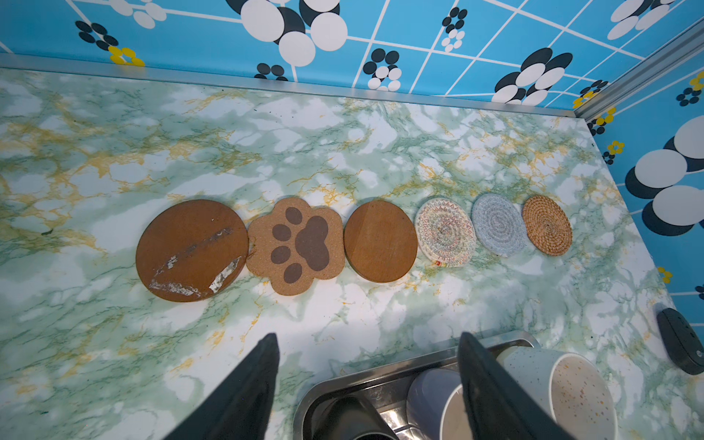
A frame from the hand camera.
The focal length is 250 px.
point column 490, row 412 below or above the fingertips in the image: below
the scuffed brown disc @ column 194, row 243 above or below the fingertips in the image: above
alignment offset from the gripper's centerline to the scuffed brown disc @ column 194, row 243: 198mm left / 78mm down
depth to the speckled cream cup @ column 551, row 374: 261mm
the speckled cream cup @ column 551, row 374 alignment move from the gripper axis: 198mm right / 179mm down
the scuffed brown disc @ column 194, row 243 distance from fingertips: 276mm
